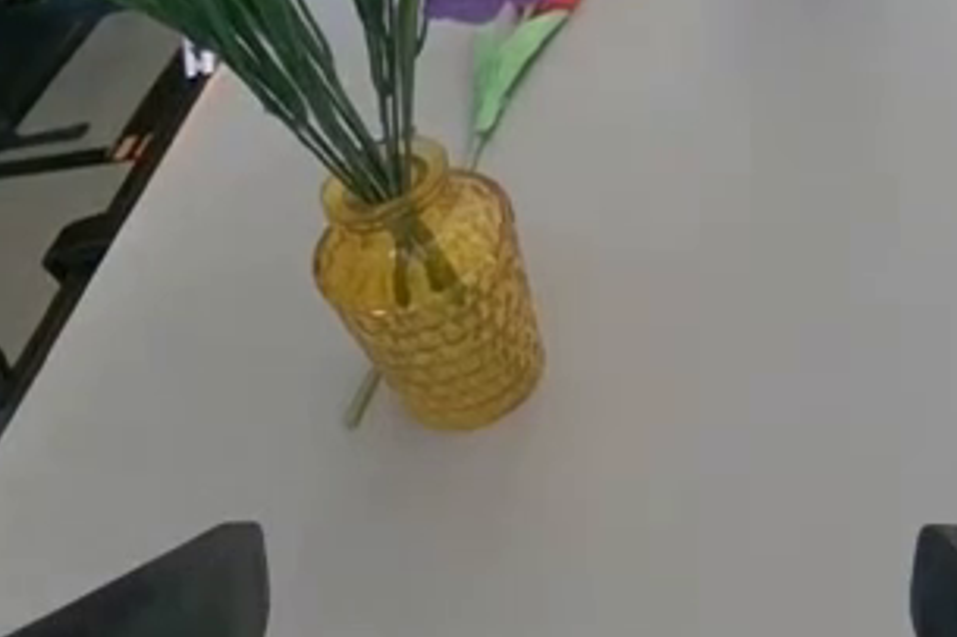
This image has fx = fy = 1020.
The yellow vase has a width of 64 mm.
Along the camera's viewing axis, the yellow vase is 337 mm out.
